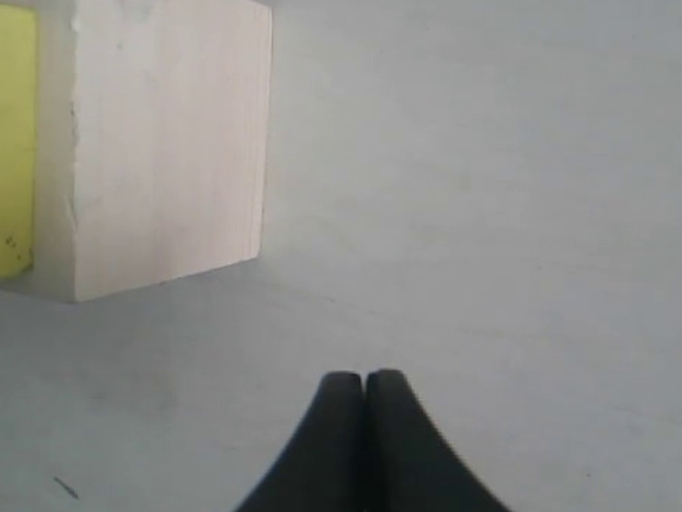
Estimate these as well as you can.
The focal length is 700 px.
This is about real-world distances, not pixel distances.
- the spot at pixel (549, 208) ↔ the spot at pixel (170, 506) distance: 0.18 meters
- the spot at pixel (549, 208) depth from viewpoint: 0.19 meters
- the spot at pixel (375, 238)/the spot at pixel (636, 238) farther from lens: The spot at pixel (375, 238)
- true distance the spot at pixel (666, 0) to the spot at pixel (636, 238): 0.06 meters
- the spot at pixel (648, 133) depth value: 0.18 meters
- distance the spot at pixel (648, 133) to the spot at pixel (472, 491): 0.13 meters
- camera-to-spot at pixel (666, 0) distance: 0.17 meters
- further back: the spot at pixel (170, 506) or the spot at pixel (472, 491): The spot at pixel (170, 506)
